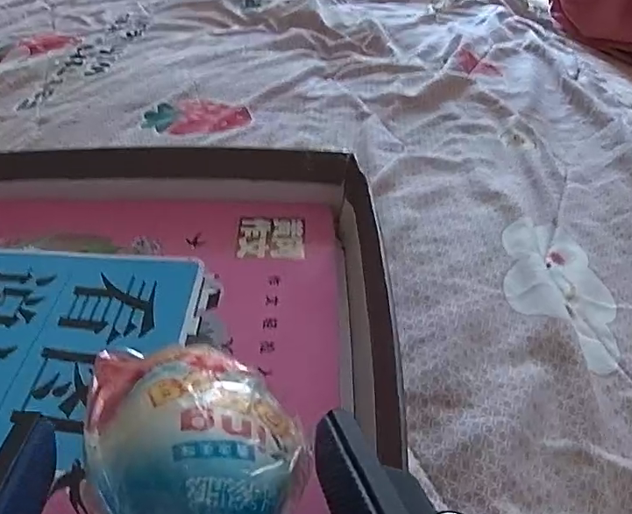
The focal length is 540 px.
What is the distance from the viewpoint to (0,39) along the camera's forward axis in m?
0.51

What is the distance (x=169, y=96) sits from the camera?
0.39 m

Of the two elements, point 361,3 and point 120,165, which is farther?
point 361,3

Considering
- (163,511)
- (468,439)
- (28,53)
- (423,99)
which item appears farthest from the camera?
(28,53)

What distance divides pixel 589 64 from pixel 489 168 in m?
0.39

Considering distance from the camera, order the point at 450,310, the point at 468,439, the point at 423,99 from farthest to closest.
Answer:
the point at 423,99, the point at 450,310, the point at 468,439

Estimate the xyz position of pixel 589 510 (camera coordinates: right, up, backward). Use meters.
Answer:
(0.098, -0.081, -0.152)

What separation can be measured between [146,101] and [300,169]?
18.0 cm

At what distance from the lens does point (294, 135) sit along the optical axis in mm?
353

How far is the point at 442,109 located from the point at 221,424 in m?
0.35

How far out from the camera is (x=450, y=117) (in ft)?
1.26

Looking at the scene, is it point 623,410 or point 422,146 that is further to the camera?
point 422,146

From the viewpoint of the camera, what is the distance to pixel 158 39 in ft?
1.63

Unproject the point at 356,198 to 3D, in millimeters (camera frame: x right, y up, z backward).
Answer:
(19, 26, -246)

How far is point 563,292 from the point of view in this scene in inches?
9.47

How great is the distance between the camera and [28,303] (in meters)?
0.20

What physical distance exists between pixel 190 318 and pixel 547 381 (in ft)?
0.47

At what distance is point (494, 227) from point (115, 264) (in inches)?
7.54

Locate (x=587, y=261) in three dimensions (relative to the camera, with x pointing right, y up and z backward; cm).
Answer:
(14.9, -0.1, -26.5)

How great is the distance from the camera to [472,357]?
0.663 ft

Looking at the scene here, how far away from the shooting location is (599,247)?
0.28m

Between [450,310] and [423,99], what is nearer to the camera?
[450,310]

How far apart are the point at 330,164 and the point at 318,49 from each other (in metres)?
0.28
